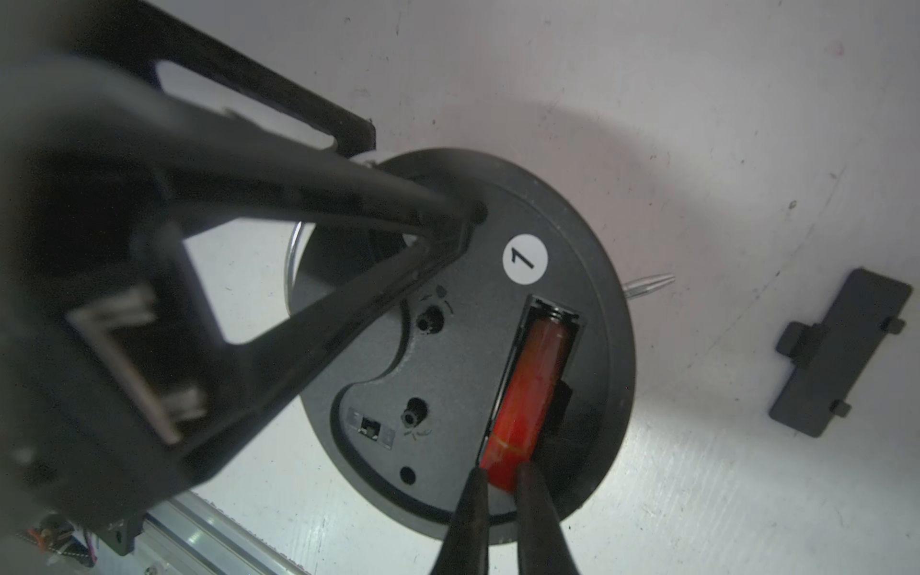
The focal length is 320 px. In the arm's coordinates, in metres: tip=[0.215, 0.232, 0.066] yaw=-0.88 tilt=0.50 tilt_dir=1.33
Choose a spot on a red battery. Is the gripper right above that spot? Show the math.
Red battery: pixel (533, 387)
Spot straight below the gripper: (521, 408)
Offset right in the picture ~ 0.014 m
Offset up in the picture ~ 0.026 m
Picture right, in the arm's axes = (cos(yaw), sin(yaw)) = (cos(-0.88), sin(-0.88)) = (0.637, -0.771)
Picture up, in the arm's axes = (-sin(yaw), cos(yaw)) = (0.771, 0.637)
Move = offset right * picture right + offset up * picture up = 0.014 * (0.637, -0.771) + 0.026 * (0.771, 0.637) = (0.029, 0.006) m
Goal = tip + move = (0.215, 0.232) + (0.029, 0.006) = (0.244, 0.238) m
Length of the move = sqrt(0.029**2 + 0.006**2) = 0.030 m
Lined up (within 0.02 m)? 0.030 >= 0.02, so no
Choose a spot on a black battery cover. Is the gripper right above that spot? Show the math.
Black battery cover: pixel (840, 352)
Spot straight below the gripper: (521, 408)
Offset right in the picture ~ 0.110 m
Offset up in the picture ~ 0.033 m
Picture right, in the arm's axes = (cos(yaw), sin(yaw)) = (cos(-0.88), sin(-0.88)) = (0.637, -0.771)
Picture up, in the arm's axes = (-sin(yaw), cos(yaw)) = (0.771, 0.637)
Move = offset right * picture right + offset up * picture up = 0.110 * (0.637, -0.771) + 0.033 * (0.771, 0.637) = (0.096, -0.064) m
Goal = tip + move = (0.215, 0.232) + (0.096, -0.064) = (0.311, 0.168) m
Length of the move = sqrt(0.096**2 + (-0.064)**2) = 0.115 m
Lined up (within 0.02 m)? 0.115 >= 0.02, so no
